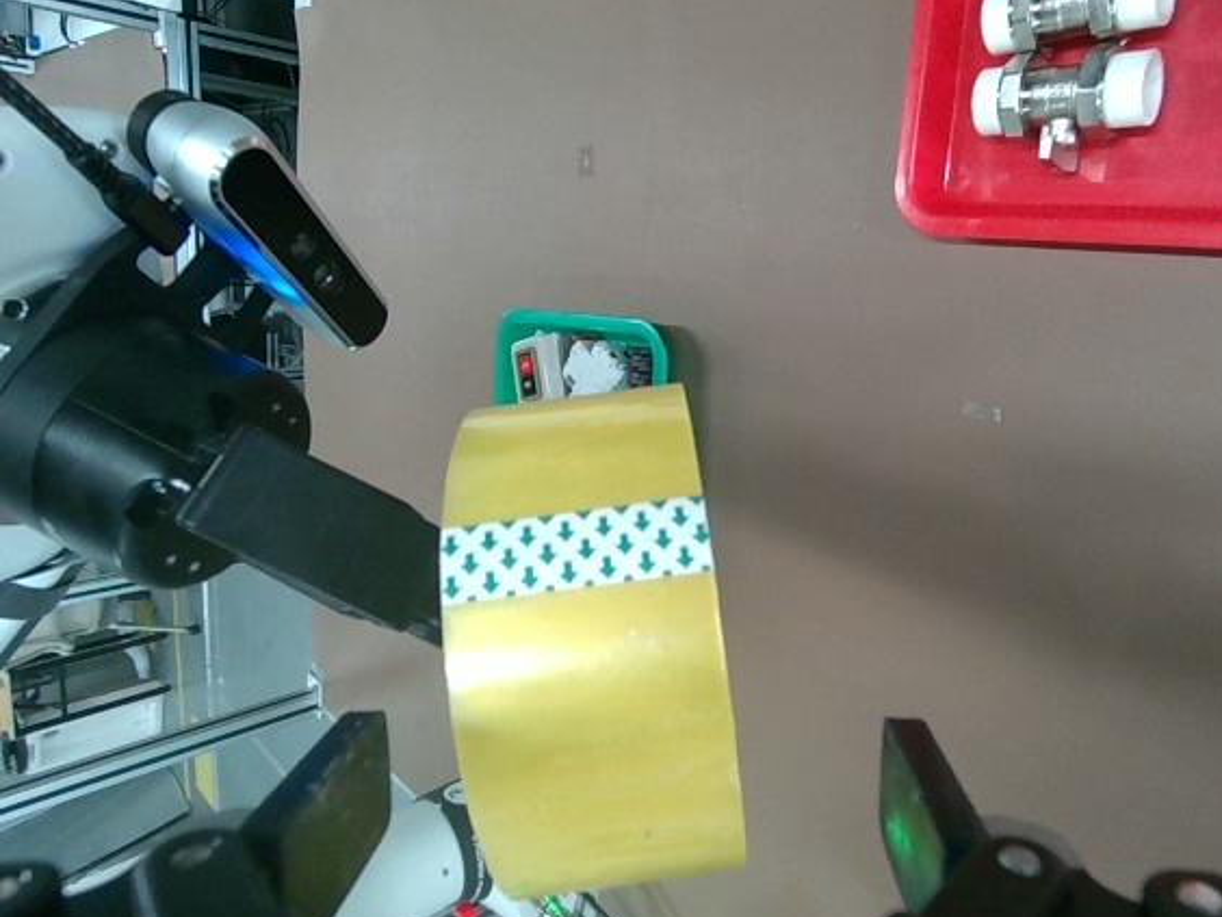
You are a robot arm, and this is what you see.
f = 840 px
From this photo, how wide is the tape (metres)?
0.051m

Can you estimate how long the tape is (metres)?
0.096m

